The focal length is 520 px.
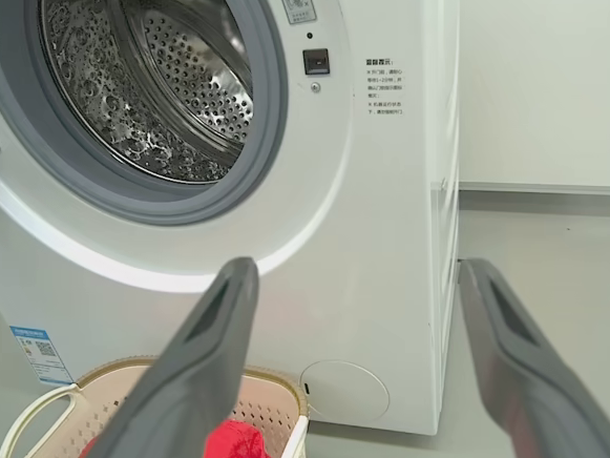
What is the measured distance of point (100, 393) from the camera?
611 mm

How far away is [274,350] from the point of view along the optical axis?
60.1cm

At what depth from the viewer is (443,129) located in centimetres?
51.3

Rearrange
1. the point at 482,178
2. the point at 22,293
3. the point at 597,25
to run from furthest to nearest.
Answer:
the point at 482,178
the point at 597,25
the point at 22,293

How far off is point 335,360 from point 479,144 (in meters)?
0.64

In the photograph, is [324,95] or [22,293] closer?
[324,95]

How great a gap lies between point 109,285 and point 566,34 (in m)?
0.83

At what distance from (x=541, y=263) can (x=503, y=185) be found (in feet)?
0.65

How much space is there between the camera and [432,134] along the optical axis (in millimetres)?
438

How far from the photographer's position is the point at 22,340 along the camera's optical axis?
73.4cm

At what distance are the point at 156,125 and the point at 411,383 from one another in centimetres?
62.8

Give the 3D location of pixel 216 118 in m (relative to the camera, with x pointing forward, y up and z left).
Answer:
(0.914, 0.192, 0.151)

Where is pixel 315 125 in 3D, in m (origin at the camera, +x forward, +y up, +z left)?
(0.472, 0.094, -0.010)

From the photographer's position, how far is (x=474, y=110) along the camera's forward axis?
999mm

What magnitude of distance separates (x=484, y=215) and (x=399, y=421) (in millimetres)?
651

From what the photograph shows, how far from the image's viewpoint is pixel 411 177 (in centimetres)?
44.9

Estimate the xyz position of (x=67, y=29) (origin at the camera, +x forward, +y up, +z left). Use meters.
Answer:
(0.779, 0.286, 0.340)

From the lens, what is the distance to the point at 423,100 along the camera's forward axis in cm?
41.7

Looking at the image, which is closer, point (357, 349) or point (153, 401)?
point (153, 401)

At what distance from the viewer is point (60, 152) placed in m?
0.59

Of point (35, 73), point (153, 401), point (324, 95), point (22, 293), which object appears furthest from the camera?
point (22, 293)

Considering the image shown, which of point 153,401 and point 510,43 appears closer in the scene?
point 153,401

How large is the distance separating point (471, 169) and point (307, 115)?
26.99 inches
